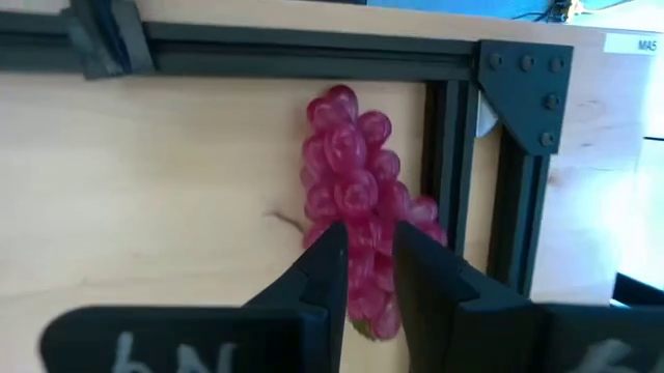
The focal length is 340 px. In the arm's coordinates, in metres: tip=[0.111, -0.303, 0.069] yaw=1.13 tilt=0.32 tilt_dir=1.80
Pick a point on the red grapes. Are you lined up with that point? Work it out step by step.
Red grapes: pixel (357, 197)
Going straight down, the gripper lands at: (332, 215)
Gap right in the picture ≈ 0.008 m
Gap up in the picture ≈ 0.008 m
Picture right, in the arm's axes = (cos(yaw), sin(yaw)) = (cos(1.13), sin(1.13)) = (0.427, 0.904)
Picture up, in the arm's axes = (-sin(yaw), cos(yaw)) = (-0.904, 0.427)
Move = gap right × picture right + gap up × picture up = 0.008 × (0.427, 0.904) + 0.008 × (-0.904, 0.427) = (-0.004, 0.011) m
Goal = tip + move = (0.111, -0.303) + (-0.004, 0.011) = (0.107, -0.292) m
Distance to move = √((-0.004)² + 0.011²) = 0.012 m
Lined up (within 0.02 m)? 0.012 < 0.02, so yes
